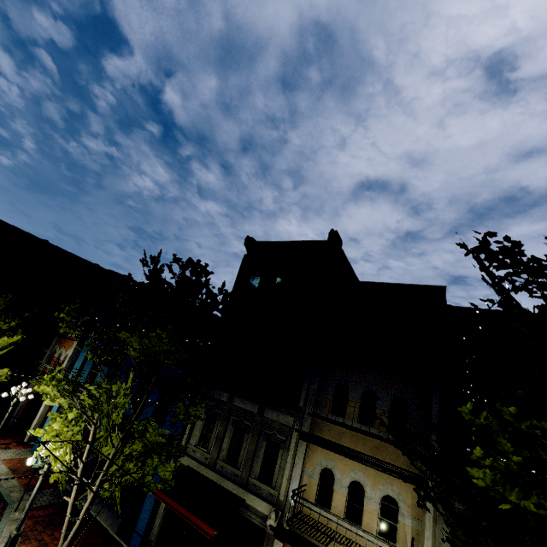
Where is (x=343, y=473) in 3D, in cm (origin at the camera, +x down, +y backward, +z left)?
(661, -906, -231)

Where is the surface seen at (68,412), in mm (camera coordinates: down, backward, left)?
(4681, -9219, 6900)

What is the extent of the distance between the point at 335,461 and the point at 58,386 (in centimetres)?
967

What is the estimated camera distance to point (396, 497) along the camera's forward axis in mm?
8180

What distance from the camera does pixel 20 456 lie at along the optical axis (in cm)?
1531

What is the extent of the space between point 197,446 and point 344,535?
254 inches

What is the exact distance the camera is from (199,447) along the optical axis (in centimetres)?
1177

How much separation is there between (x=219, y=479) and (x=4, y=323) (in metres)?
18.7

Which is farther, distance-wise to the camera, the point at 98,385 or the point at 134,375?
the point at 134,375

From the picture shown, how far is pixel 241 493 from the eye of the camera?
986 centimetres

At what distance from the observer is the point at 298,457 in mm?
9734

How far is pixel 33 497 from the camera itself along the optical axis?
9.38m

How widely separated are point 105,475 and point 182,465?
10.1 feet

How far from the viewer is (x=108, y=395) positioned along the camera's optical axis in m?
9.28

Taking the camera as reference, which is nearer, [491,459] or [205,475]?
[491,459]

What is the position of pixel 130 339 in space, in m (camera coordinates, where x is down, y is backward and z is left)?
(2.31, -9.54, 4.99)

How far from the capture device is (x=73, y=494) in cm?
928

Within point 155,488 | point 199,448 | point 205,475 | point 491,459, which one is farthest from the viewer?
point 199,448

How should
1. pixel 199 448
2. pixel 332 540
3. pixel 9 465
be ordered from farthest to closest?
pixel 9 465 > pixel 199 448 > pixel 332 540

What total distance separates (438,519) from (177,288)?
10565mm

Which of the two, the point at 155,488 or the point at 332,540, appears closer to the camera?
the point at 332,540

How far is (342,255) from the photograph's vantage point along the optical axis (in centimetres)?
1357

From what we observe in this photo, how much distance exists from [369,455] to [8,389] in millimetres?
27004
